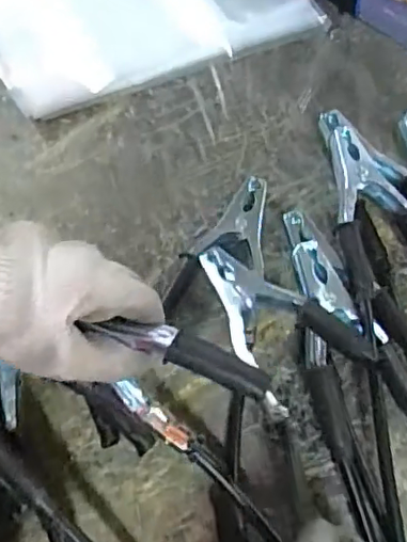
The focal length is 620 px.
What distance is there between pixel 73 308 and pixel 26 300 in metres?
0.026

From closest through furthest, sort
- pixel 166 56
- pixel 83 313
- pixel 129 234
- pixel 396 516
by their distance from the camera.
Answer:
pixel 83 313, pixel 396 516, pixel 129 234, pixel 166 56

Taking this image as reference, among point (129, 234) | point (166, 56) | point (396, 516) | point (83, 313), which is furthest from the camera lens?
point (166, 56)

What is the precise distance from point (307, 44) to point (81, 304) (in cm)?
37.9

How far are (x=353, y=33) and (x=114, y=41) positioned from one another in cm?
23.7

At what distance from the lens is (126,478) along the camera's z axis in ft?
1.473

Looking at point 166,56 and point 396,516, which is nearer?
point 396,516

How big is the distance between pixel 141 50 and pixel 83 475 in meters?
0.372

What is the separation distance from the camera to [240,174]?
1.745 feet

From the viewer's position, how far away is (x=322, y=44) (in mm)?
587

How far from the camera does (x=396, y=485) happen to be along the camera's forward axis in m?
0.445

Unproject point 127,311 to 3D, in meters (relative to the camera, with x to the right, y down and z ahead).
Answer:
(-0.043, 0.022, 0.368)

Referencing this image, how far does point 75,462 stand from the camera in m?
0.453

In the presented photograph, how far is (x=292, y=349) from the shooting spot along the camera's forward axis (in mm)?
478

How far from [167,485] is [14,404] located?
0.387 feet

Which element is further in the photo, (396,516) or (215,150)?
(215,150)

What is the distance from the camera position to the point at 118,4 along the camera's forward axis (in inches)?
23.25

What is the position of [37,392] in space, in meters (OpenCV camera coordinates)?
(-0.119, 0.085, 0.478)

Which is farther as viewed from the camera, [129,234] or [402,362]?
[129,234]

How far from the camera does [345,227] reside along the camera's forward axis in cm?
46.3

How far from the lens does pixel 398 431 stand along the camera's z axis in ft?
1.499

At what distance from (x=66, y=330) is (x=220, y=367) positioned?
8.8 centimetres

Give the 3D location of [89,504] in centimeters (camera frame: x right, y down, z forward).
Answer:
(-7.4, 15.2, 44.4)
